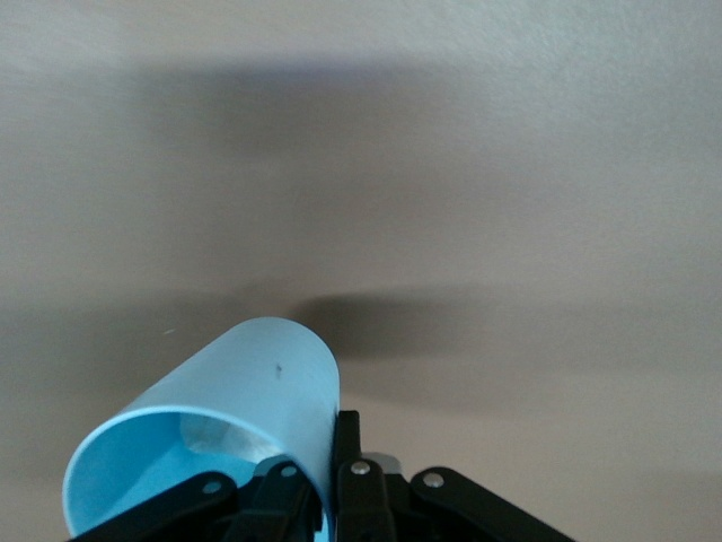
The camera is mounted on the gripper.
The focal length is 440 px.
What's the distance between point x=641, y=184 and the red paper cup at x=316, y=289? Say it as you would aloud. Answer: No red paper cup in this image
